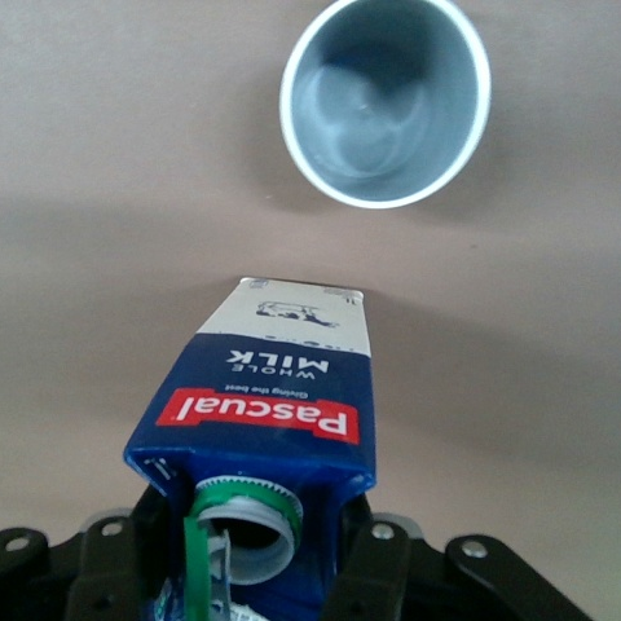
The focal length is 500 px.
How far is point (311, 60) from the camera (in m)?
0.234
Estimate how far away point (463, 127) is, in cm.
21.0
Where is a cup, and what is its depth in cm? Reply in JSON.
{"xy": [386, 93], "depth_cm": 27.7}
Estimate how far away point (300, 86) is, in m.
0.243
